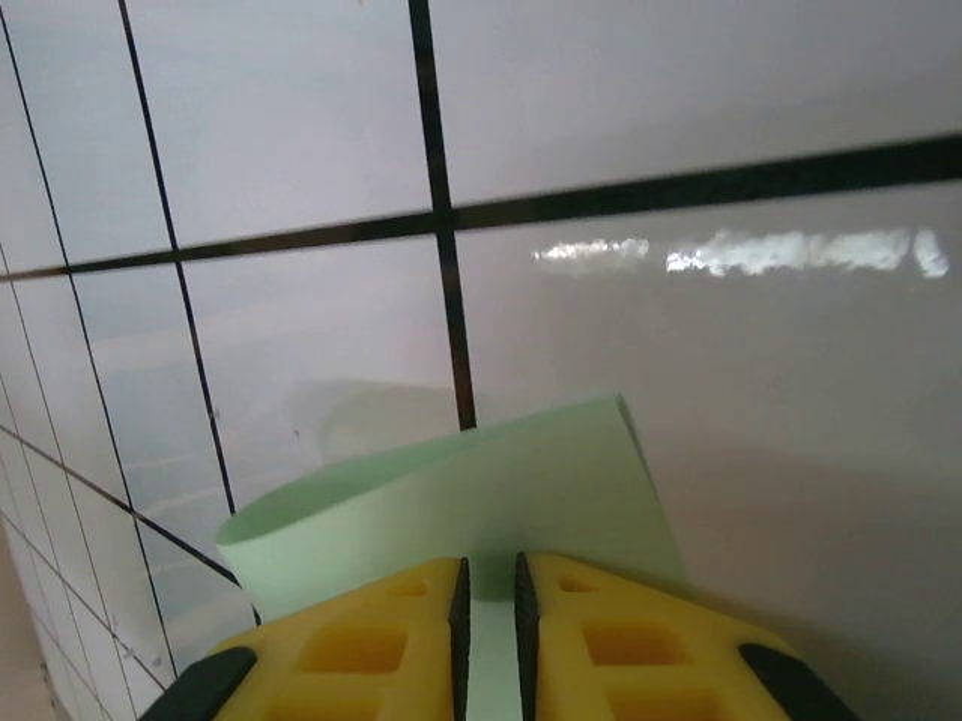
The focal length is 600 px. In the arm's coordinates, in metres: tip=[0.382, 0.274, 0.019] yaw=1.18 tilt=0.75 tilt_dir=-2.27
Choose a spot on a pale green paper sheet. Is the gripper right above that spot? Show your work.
Pale green paper sheet: pixel (556, 481)
Spot straight below the gripper: (497, 583)
Gap right in the picture ≈ 0.009 m
Gap up in the picture ≈ 0.019 m
Picture right, in the arm's axes = (cos(yaw), sin(yaw)) = (cos(1.18), sin(1.18)) = (0.381, 0.925)
Picture up, in the arm's axes = (-sin(yaw), cos(yaw)) = (-0.925, 0.381)
Move = gap right × picture right + gap up × picture up = 0.009 × (0.381, 0.925) + 0.019 × (-0.925, 0.381) = (-0.014, 0.016) m
Goal = tip + move = (0.382, 0.274) + (-0.014, 0.016) = (0.368, 0.290) m
Length of the move = √((-0.014)² + 0.016²) = 0.021 m
Lined up (within 0.02 m)? 0.021 ≥ 0.02, so no
